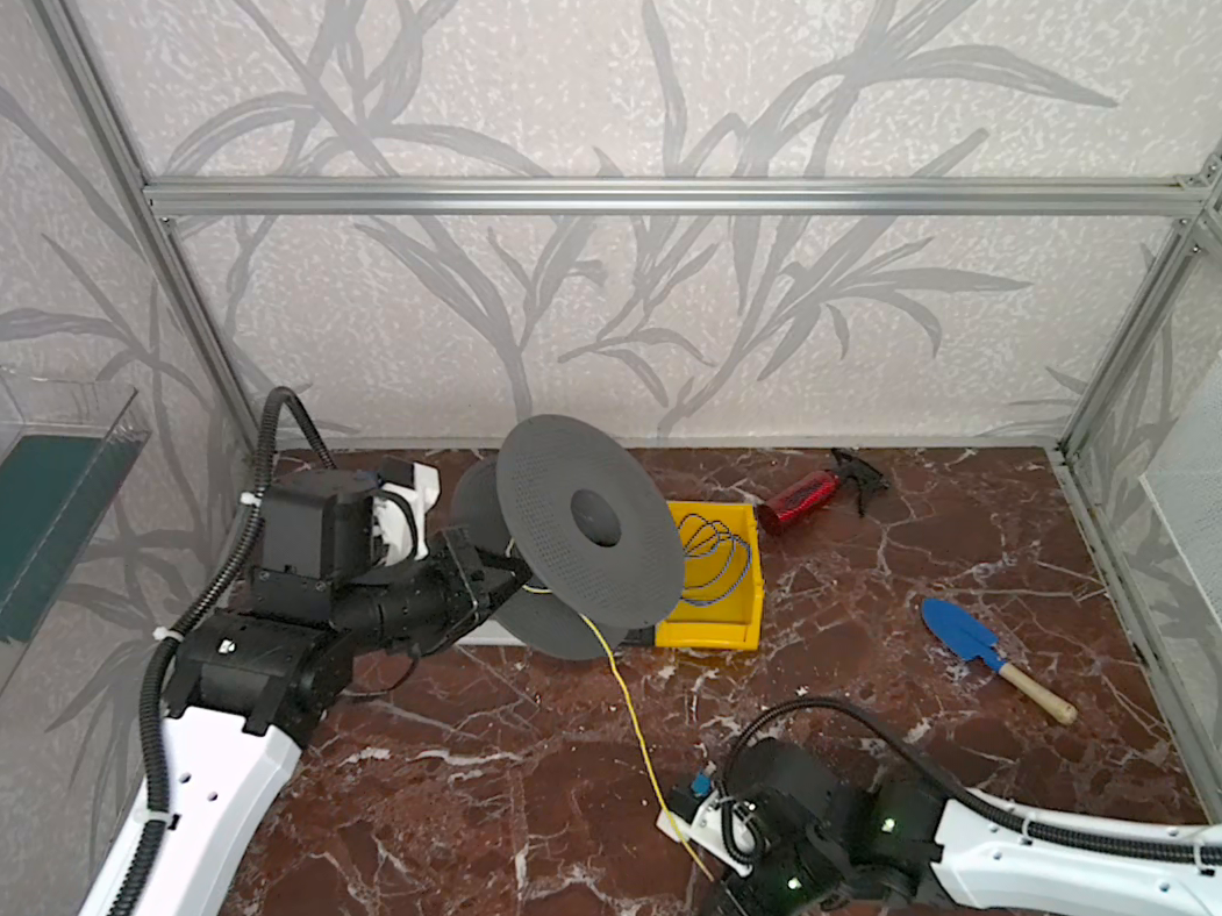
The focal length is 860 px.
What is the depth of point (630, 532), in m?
0.729
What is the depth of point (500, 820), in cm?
89.6
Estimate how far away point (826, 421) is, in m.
1.261
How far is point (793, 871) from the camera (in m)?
0.672
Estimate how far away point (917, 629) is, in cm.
104.4
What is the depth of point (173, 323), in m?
1.065
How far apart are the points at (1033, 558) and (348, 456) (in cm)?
95.0
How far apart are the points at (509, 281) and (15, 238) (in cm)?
50.6
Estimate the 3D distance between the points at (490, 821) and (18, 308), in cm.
67.3
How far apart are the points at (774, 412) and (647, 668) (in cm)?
45.0
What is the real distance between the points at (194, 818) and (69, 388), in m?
0.630
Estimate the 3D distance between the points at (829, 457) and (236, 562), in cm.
87.6
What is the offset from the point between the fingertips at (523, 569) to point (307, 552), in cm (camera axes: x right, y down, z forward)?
-10.6, -2.1, -19.2
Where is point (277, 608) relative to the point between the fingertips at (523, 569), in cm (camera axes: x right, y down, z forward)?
-13.0, 1.4, -17.9
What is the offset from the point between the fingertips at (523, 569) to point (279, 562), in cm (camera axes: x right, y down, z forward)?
-12.5, -1.5, -18.8
